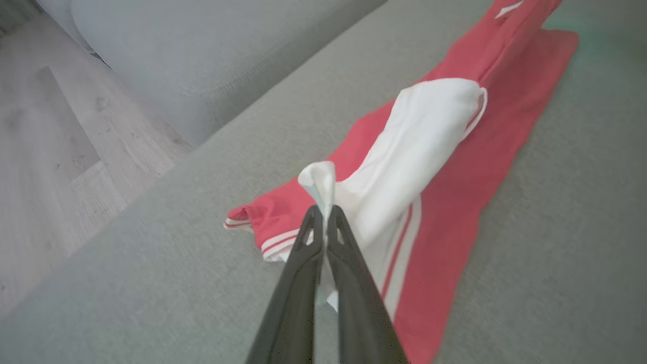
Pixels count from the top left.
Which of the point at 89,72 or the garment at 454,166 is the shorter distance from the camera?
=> The nearer one is the garment at 454,166.
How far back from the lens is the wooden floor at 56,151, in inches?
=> About 36.5 in.
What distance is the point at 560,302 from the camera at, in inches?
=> That's 6.4 in.
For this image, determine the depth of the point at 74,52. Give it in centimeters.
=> Depth: 138.3 cm.
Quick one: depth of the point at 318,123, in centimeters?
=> About 27.3 cm.
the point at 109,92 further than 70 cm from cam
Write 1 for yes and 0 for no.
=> 1
